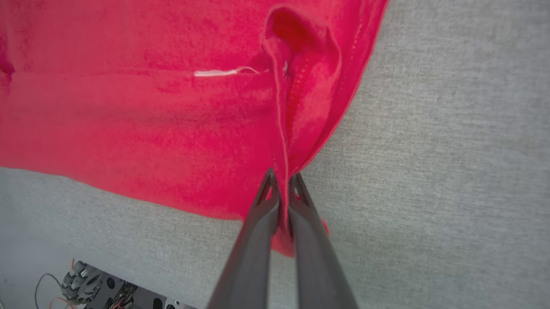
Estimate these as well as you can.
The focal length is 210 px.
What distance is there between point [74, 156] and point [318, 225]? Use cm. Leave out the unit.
18.7
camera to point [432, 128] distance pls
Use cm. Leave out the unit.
9.9
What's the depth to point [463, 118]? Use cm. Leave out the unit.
9.5
